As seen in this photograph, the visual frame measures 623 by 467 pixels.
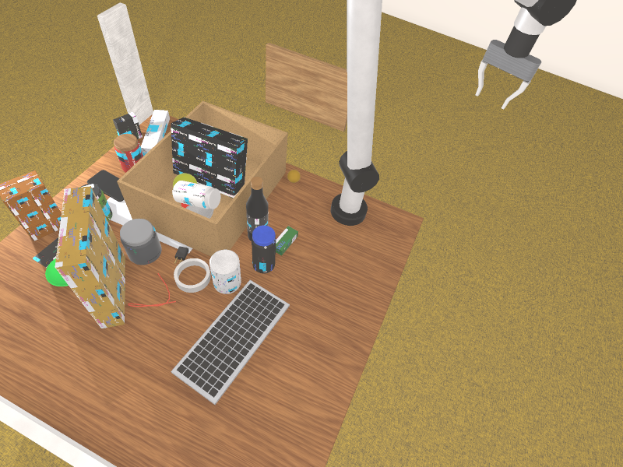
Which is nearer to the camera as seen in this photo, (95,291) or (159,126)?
(95,291)

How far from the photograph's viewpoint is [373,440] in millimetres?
1643

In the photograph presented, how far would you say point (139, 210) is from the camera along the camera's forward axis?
45.54 inches

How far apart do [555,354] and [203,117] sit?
185.0 centimetres

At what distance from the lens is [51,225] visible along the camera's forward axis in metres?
1.16

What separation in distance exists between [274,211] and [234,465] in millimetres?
699

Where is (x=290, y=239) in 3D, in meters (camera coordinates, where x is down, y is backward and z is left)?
(0.017, -1.206, 0.062)

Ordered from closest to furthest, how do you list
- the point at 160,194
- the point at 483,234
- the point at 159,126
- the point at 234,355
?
the point at 234,355 < the point at 160,194 < the point at 159,126 < the point at 483,234

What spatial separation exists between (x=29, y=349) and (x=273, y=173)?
778 mm

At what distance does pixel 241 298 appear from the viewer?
1091mm

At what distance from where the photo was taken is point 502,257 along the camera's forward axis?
2.25 meters

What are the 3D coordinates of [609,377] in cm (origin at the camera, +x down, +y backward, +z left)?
(65.3, -189.3, -135.4)

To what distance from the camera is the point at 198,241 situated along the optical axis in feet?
3.74

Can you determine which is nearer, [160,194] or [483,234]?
[160,194]

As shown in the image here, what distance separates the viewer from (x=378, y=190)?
8.061 feet

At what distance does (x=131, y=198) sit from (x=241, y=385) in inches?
22.63

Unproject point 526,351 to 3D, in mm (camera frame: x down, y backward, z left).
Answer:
(547, -1930, -995)

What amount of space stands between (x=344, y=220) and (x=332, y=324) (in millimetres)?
333

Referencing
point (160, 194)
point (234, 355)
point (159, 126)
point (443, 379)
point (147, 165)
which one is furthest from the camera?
point (443, 379)

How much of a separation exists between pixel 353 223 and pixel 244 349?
507mm

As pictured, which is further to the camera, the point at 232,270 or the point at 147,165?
the point at 147,165

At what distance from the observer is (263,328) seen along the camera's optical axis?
1.05 meters

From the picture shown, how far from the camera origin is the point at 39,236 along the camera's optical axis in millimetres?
1155
